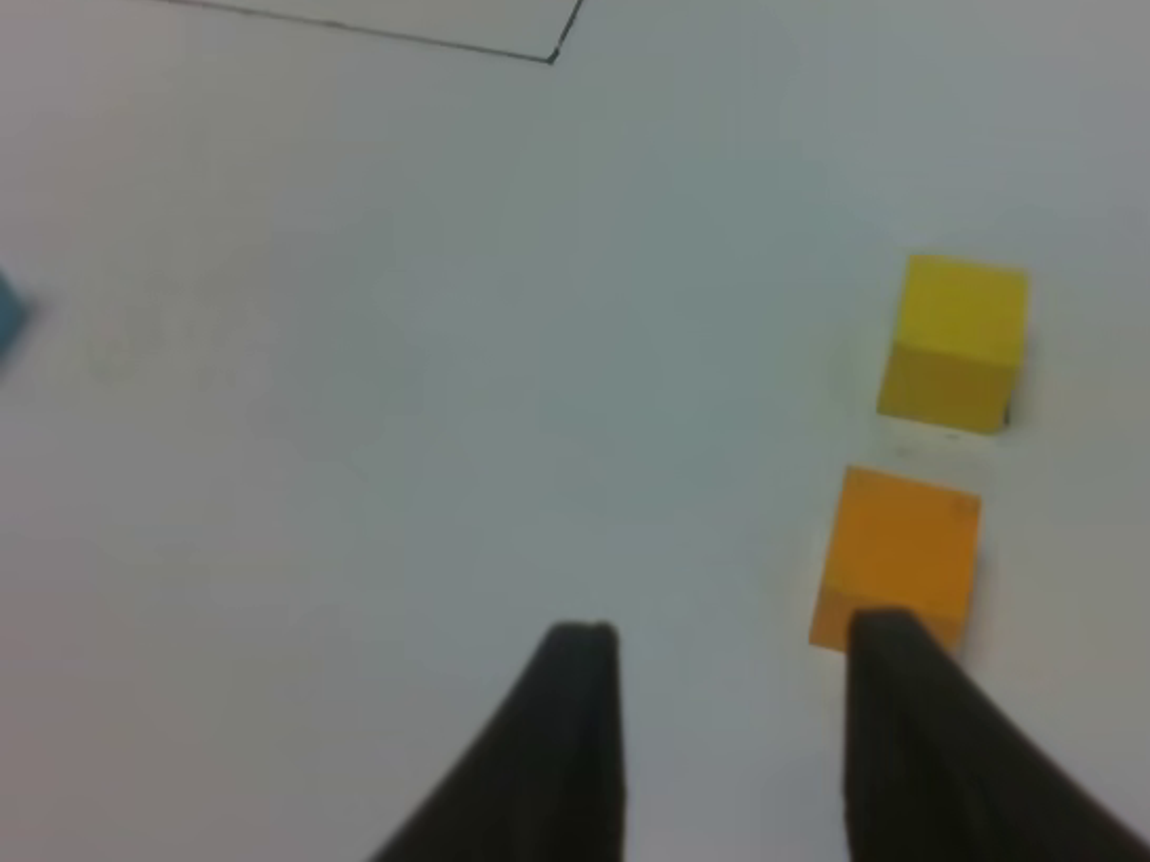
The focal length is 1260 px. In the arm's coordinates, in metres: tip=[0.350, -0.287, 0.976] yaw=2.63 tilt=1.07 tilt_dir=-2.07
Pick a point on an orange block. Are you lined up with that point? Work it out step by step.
Orange block: at (906, 536)
Spot straight below the gripper: below the image
Gap right in the image ~ 0.060 m
Gap up in the image ~ 0.139 m
Image right, in the arm's axes = (cos(yaw), sin(yaw)) = (cos(2.63), sin(2.63)) = (-0.872, 0.490)
Image up, in the arm's axes = (-sin(yaw), cos(yaw)) = (-0.490, -0.872)
Move = gap right * image right + gap up * image up = 0.060 * (-0.872, 0.490) + 0.139 * (-0.490, -0.872) = (-0.120, -0.092) m
Goal = tip + move = (0.350, -0.287) + (-0.120, -0.092) = (0.230, -0.379) m
Distance to move = sqrt((-0.120)**2 + (-0.092)**2) = 0.151 m
Lined up (within 0.02 m)? 0.151 >= 0.02, so no
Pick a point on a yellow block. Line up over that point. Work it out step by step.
Yellow block: at (957, 355)
Spot straight below the gripper: below the image
Gap right in the image ~ 0.083 m
Gap up in the image ~ 0.204 m
Image right, in the arm's axes = (cos(yaw), sin(yaw)) = (cos(2.63), sin(2.63)) = (-0.872, 0.490)
Image up, in the arm's axes = (-sin(yaw), cos(yaw)) = (-0.490, -0.872)
Move = gap right * image right + gap up * image up = 0.083 * (-0.872, 0.490) + 0.204 * (-0.490, -0.872) = (-0.172, -0.137) m
Goal = tip + move = (0.350, -0.287) + (-0.172, -0.137) = (0.178, -0.424) m
Distance to move = sqrt((-0.172)**2 + (-0.137)**2) = 0.220 m
Lined up to begin with (within 0.02 m)? 0.220 >= 0.02, so no
